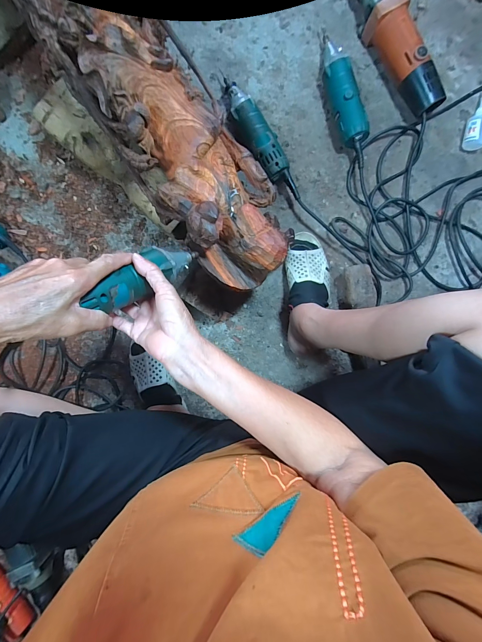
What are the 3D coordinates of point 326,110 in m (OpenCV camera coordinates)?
(0.171, -0.422, 0.578)

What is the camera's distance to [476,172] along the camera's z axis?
0.579 m

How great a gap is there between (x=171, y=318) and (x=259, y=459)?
18.6cm

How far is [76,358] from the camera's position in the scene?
0.609 m

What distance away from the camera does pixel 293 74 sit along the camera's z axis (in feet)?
1.894

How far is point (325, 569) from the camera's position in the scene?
18.1 cm

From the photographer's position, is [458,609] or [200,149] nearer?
[458,609]

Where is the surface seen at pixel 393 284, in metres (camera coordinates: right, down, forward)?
(0.314, -0.076, 0.593)

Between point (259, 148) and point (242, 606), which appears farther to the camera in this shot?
point (259, 148)

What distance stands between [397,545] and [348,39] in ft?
2.636

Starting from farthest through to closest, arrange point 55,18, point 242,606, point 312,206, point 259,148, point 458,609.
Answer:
point 312,206, point 259,148, point 55,18, point 242,606, point 458,609

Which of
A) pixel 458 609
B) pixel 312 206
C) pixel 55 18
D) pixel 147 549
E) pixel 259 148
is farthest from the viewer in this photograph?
pixel 312 206

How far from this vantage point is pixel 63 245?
600mm

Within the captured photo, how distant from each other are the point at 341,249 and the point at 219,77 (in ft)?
1.389

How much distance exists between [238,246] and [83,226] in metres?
0.370

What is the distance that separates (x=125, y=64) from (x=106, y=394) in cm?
56.8

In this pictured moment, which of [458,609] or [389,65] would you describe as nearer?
[458,609]

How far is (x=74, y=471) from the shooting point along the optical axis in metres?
0.309

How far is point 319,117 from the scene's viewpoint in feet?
1.906

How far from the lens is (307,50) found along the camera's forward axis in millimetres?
575

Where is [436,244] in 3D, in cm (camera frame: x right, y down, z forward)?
(39.6, -15.4, 58.4)

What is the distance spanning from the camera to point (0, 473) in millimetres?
266

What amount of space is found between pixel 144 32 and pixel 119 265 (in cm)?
35.9
